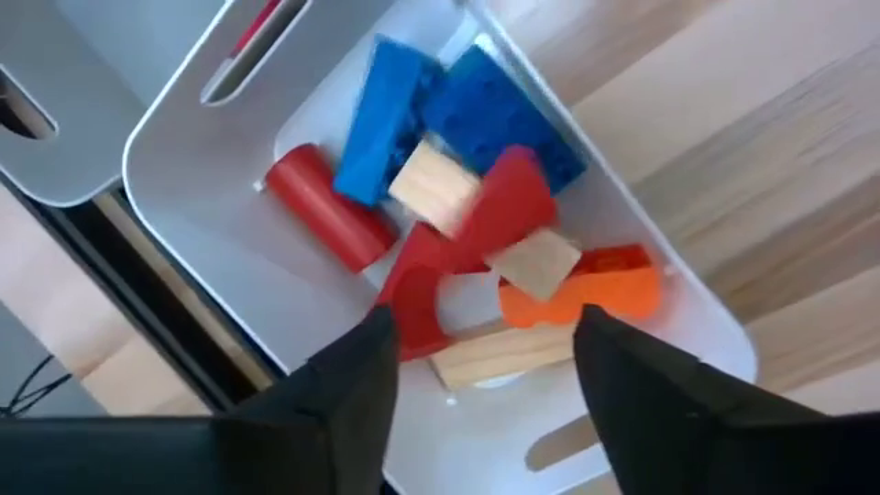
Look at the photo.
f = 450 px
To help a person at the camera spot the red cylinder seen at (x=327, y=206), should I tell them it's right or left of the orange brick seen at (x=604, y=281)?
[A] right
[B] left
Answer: [B]
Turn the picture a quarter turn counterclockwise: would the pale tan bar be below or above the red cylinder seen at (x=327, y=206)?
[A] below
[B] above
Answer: [B]
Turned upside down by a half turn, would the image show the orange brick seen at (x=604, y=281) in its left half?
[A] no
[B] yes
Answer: [B]
